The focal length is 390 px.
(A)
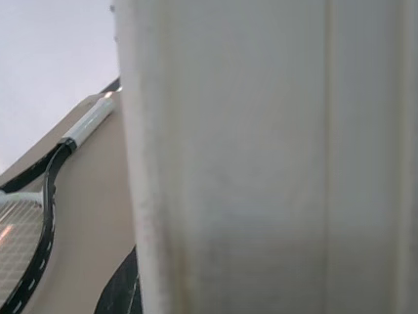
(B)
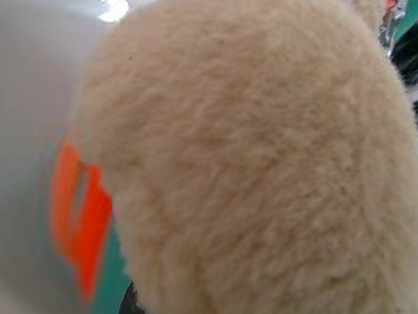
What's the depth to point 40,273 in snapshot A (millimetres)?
The camera is 418 millimetres from point 40,273 in snapshot A.
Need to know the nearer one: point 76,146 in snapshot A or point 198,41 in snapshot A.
point 198,41 in snapshot A
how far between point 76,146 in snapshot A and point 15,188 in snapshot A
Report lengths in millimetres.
That's roughly 126 millimetres.
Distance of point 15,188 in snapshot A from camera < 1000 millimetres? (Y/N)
Y.
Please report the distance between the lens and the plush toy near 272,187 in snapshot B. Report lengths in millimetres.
55 millimetres from the camera.
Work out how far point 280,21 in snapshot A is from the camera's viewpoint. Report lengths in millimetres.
56 millimetres, roughly.
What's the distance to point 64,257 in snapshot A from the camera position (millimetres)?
About 439 millimetres from the camera.
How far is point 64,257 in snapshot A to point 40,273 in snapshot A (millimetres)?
Just about 30 millimetres.
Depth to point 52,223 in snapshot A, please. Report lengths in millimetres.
I'd estimate 493 millimetres.
